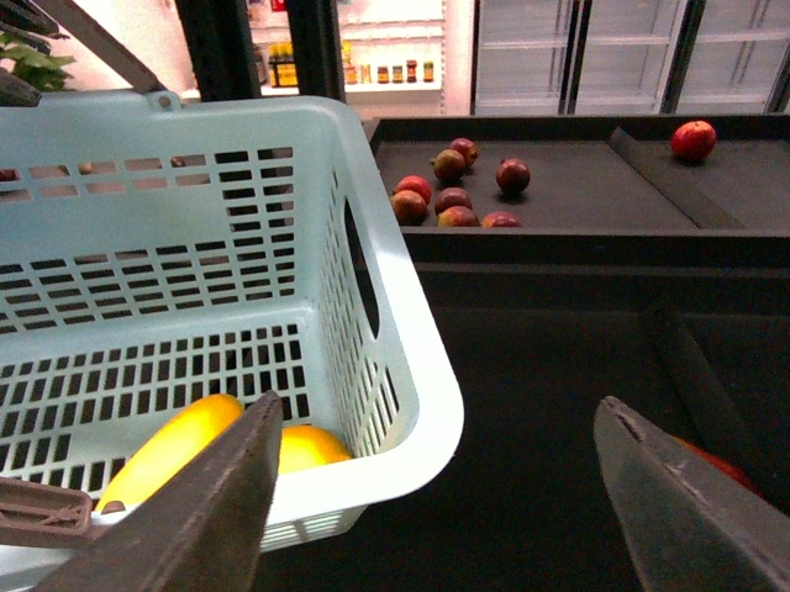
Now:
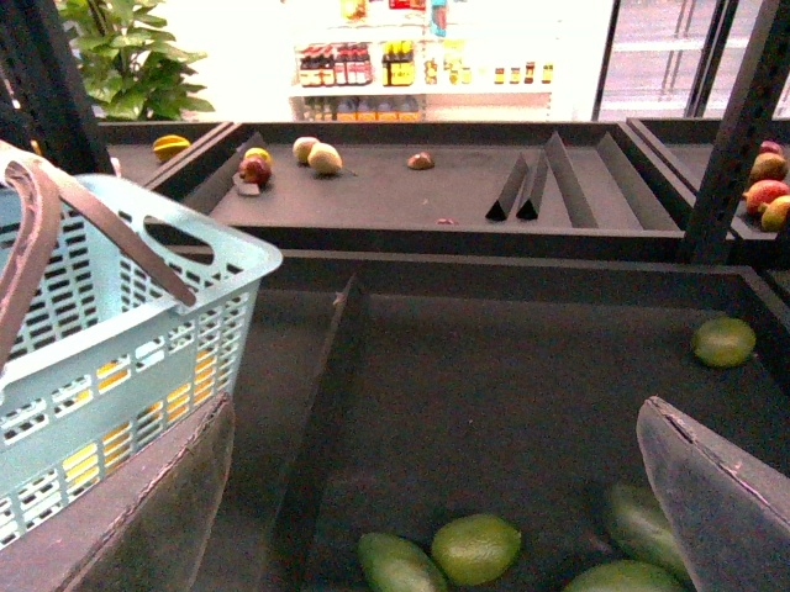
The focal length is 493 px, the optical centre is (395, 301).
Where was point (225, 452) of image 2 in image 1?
on the gripper
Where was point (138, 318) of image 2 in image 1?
moved
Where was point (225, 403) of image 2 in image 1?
on the gripper
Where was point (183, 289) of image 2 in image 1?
moved
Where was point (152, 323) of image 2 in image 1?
moved
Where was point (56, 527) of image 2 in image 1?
on the gripper
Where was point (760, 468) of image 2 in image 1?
on the gripper
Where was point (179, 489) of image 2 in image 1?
on the gripper
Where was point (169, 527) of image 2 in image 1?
on the gripper
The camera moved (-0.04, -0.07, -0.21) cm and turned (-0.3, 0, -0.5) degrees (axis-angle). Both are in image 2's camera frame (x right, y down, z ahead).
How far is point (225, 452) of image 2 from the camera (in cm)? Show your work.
Match in image 1: it moves with the camera, so can't triangulate
Depth by eye ≈ 9.3 cm
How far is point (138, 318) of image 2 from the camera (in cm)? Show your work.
Match in image 1: it moved, so can't triangulate
Depth by eye ≈ 31.0 cm
